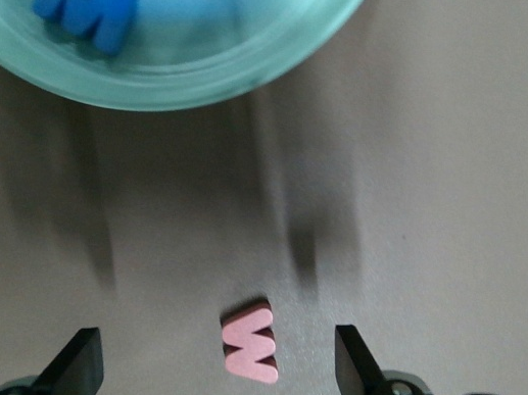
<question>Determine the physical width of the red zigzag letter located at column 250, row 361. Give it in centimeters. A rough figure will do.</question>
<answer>Maybe 2 centimetres.</answer>
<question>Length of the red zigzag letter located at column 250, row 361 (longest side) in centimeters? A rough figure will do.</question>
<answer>That's around 3 centimetres.</answer>
